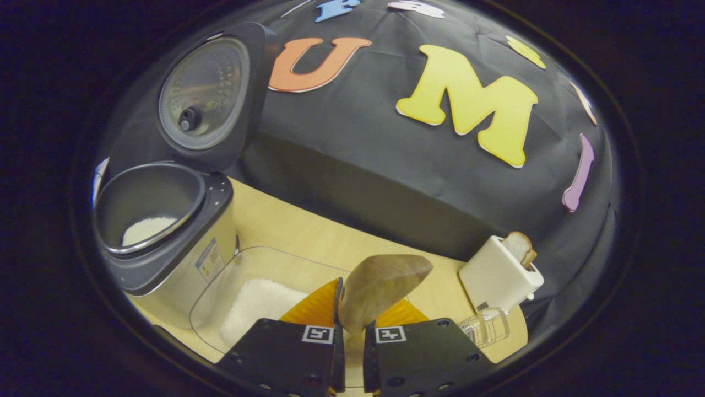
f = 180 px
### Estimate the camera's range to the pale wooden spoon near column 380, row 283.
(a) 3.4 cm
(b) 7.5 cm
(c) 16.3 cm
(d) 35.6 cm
b

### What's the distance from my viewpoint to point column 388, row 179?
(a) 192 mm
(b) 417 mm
b

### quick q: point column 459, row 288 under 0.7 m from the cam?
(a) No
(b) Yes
b

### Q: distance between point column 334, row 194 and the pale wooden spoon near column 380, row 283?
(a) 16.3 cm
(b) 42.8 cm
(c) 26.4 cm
b

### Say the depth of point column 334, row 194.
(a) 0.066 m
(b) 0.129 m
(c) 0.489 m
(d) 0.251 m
c

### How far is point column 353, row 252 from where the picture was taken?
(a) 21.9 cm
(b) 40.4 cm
b

